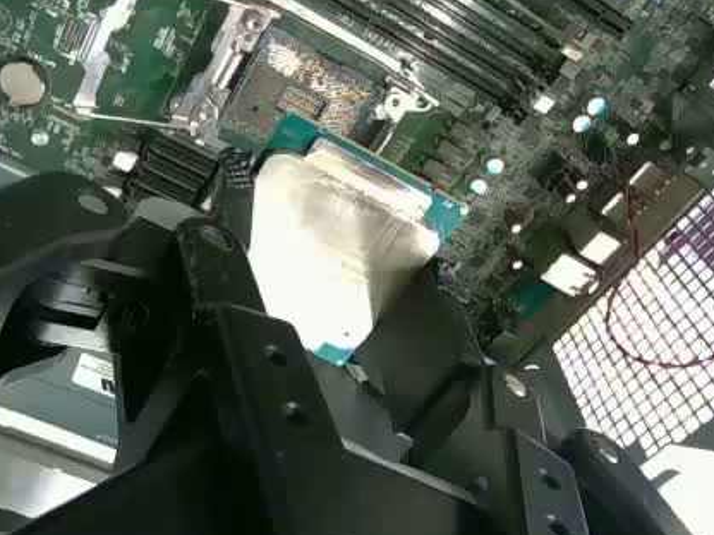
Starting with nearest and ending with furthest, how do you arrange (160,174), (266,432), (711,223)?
(266,432), (711,223), (160,174)

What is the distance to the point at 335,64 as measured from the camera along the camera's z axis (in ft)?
0.972

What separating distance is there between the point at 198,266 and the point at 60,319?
0.023m

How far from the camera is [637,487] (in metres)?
0.112

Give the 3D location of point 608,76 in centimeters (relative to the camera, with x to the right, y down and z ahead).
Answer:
(10.9, -8.4, 31.1)

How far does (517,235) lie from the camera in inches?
13.89

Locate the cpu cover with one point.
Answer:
(223,62)

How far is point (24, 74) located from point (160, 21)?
0.212 feet

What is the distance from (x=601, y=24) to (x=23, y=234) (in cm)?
27.1

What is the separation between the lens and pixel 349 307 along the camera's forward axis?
0.148 metres

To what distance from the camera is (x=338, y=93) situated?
30.3 centimetres

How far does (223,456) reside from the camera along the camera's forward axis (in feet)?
0.245

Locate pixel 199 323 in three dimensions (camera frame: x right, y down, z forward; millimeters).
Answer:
(-21, 7, 88)

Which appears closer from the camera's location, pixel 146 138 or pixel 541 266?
pixel 146 138

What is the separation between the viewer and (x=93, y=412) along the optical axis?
23.3cm

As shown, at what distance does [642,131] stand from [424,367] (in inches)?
9.41

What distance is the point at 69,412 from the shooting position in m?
0.223

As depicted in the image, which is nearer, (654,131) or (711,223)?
(711,223)
